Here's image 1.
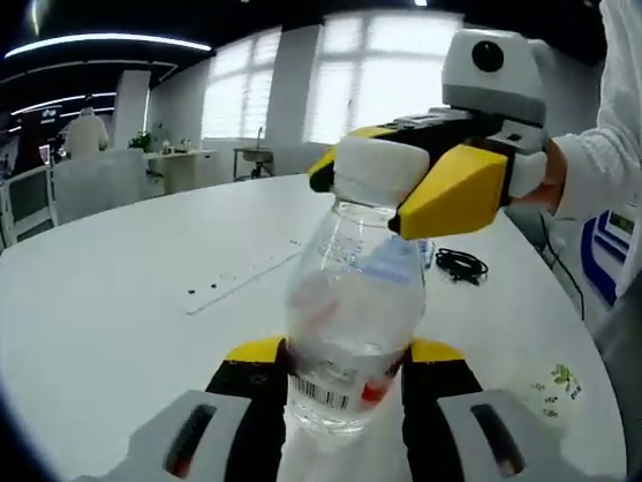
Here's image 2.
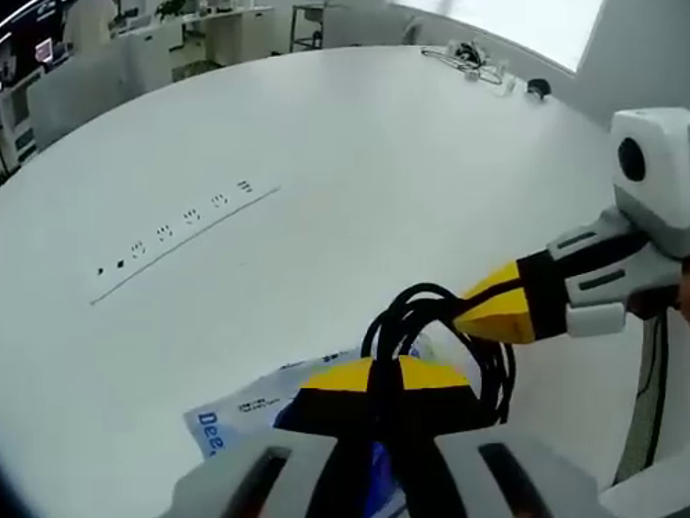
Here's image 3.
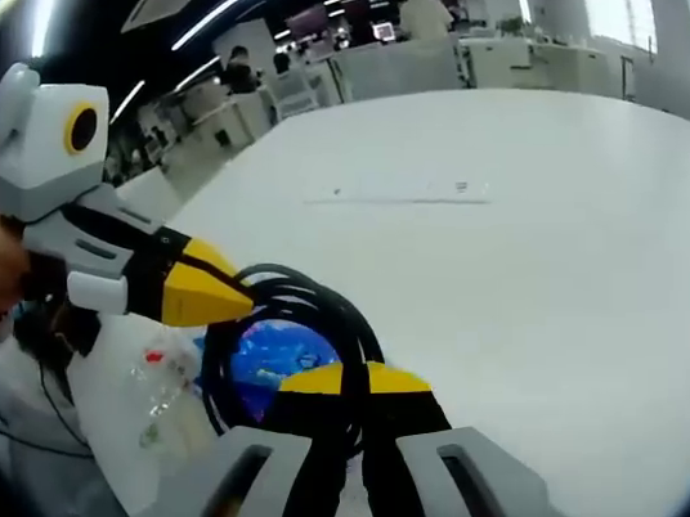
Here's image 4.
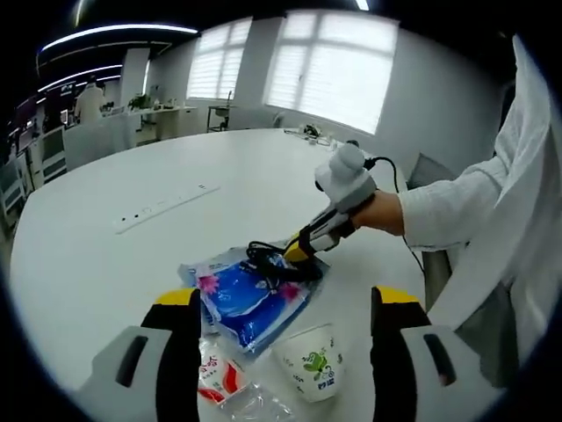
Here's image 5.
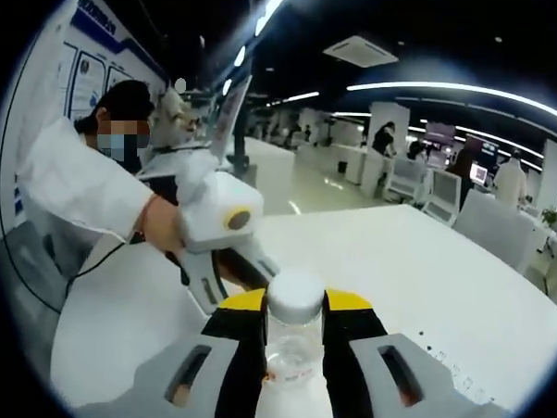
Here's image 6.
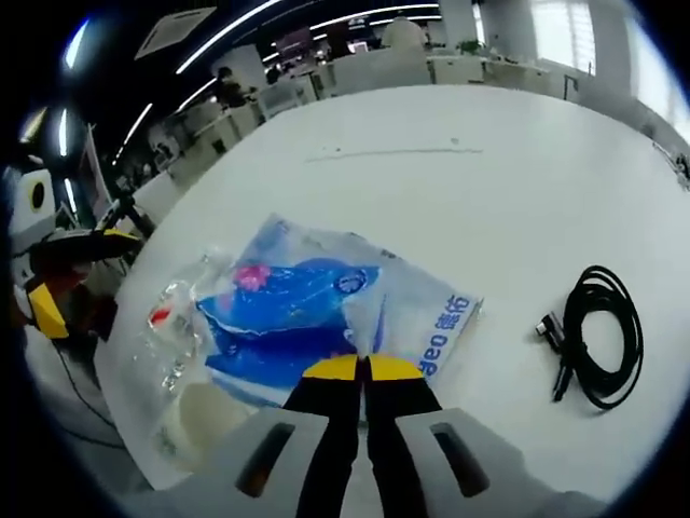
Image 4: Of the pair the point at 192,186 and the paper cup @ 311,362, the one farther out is the point at 192,186.
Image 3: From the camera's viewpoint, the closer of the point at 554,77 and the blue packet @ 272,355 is the blue packet @ 272,355.
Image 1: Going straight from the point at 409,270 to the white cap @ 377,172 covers 0.034 m.
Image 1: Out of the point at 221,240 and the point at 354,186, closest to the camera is the point at 354,186.
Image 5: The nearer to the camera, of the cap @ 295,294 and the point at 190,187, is the cap @ 295,294.
